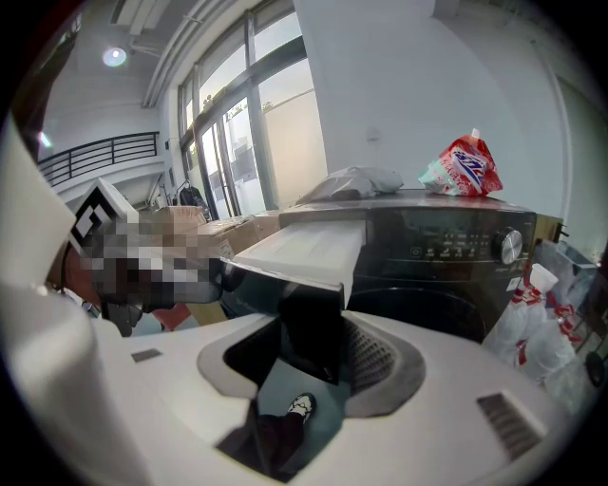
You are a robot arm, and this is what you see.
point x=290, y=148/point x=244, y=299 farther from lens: point x=290, y=148
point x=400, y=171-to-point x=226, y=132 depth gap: 865 mm
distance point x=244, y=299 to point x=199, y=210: 926 mm
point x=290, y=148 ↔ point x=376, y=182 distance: 1434 mm
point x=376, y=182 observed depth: 399 mm
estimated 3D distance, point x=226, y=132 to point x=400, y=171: 2448 mm
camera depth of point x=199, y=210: 751 mm
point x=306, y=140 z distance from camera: 1331 mm
